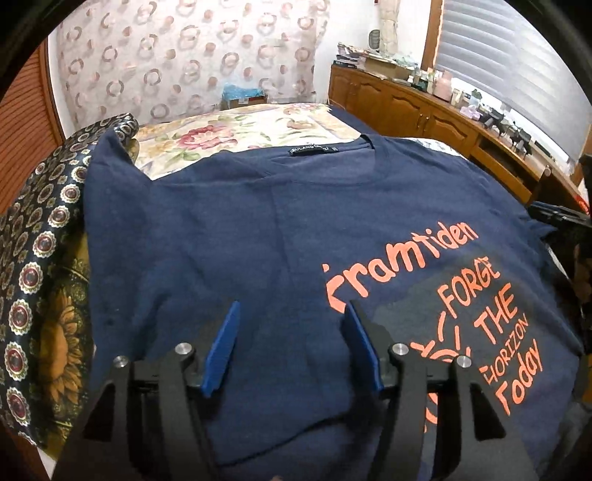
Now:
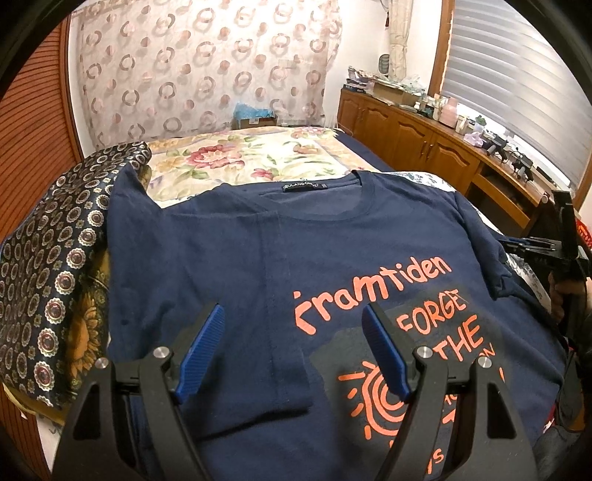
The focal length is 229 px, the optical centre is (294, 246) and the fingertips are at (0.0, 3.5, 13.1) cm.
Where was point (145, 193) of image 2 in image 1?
[131, 163]
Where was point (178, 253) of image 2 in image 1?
[174, 229]
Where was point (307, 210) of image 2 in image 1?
[322, 173]
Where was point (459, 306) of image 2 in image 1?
[494, 273]
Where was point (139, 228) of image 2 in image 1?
[124, 201]
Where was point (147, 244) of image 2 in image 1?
[134, 220]
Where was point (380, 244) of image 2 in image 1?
[406, 208]
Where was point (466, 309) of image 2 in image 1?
[501, 277]
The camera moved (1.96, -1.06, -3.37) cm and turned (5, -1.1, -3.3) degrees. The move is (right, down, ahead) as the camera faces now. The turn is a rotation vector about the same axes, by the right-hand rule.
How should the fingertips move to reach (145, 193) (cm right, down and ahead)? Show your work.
In image 1: (131, 163)
Lens distortion: too large to triangulate
Estimated depth ~ 18.0 cm
Right of the camera ~ -14.2 cm
Down from the camera ~ -5.0 cm
Offset = (right, down, depth) - fingertips = (-14.2, -5.0, 18.0) - (0.0, 3.5, 13.1) = (-14.2, -8.5, 4.9) cm
Is that point where the fingertips would close? no
